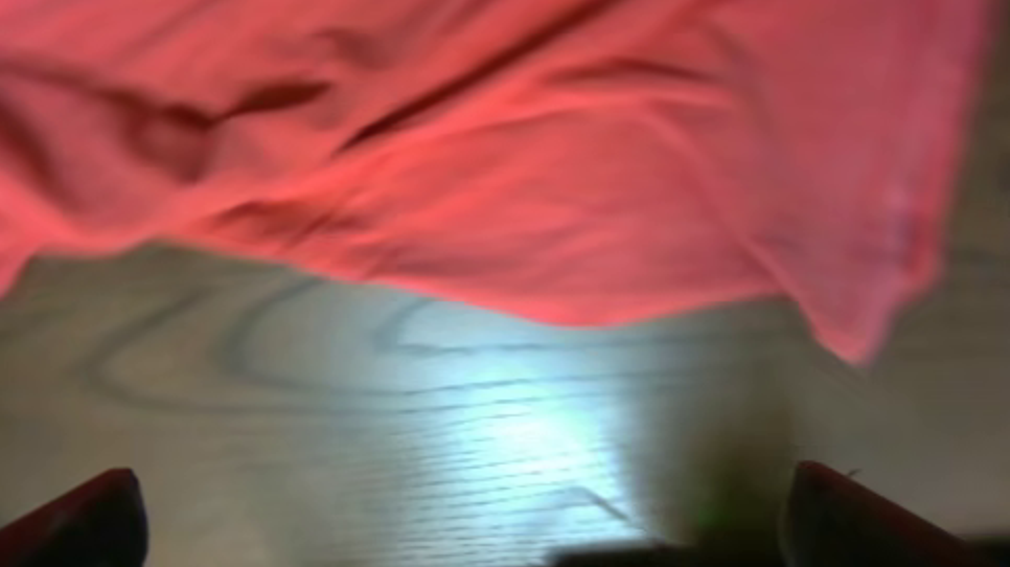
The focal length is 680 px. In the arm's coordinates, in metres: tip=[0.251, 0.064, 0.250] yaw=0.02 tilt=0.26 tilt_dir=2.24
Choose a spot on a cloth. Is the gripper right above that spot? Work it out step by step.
Cloth: at (586, 111)
Going straight down, the gripper lands at: (542, 228)
Offset right in the picture ≈ 0.020 m
Offset up in the picture ≈ 0.058 m
Picture right, in the arm's axes = (cos(yaw), sin(yaw)) = (cos(0.02), sin(0.02)) = (1.000, 0.020)
Picture up, in the arm's axes = (-sin(yaw), cos(yaw)) = (-0.020, 1.000)
Move = offset right × picture right + offset up × picture up = 0.020 × (1.000, 0.020) + 0.058 × (-0.020, 1.000) = (0.019, 0.058) m
New position = tip + move = (0.251, 0.064) + (0.019, 0.058) = (0.270, 0.122) m
Length of the move = √(0.019² + 0.058²) = 0.061 m
Lined up (within 0.02 m)? 0.061 ≥ 0.02, so no
